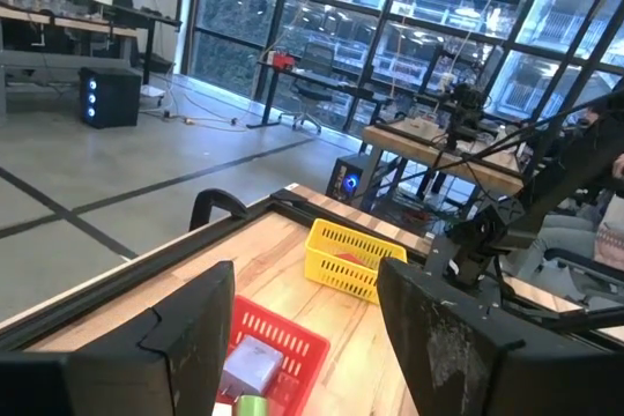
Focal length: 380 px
Prompt: Up or down in the image to point at the red basket at (303, 347)?
Response: down

